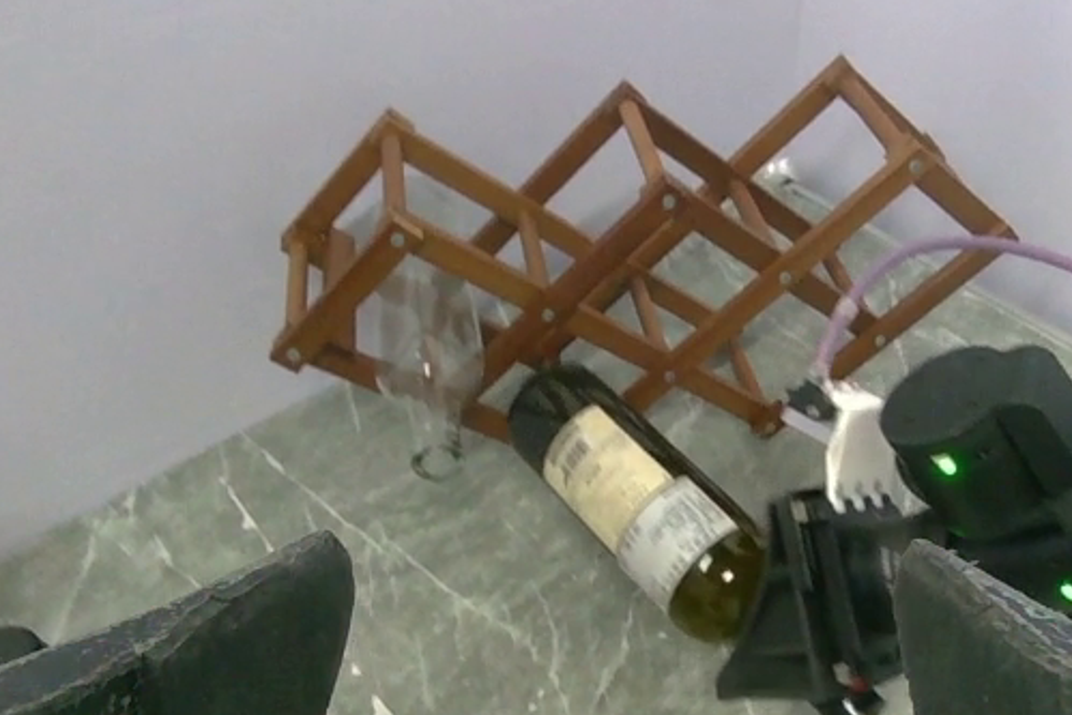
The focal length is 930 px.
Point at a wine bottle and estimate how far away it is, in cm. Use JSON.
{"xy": [671, 524], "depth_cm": 51.1}
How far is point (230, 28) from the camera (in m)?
0.57
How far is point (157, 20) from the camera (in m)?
0.54
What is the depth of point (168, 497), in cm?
68.3
